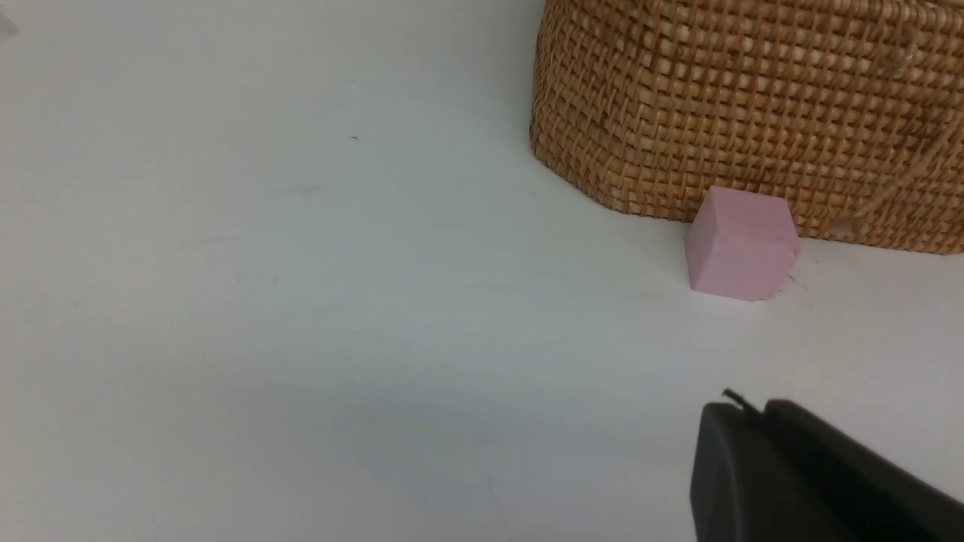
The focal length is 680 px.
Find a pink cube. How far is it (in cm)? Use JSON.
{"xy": [741, 239], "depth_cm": 28.4}
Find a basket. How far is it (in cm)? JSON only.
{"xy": [785, 98], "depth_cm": 29.0}
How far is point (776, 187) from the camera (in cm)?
32.0
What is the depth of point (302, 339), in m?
0.25
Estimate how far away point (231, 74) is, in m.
0.39
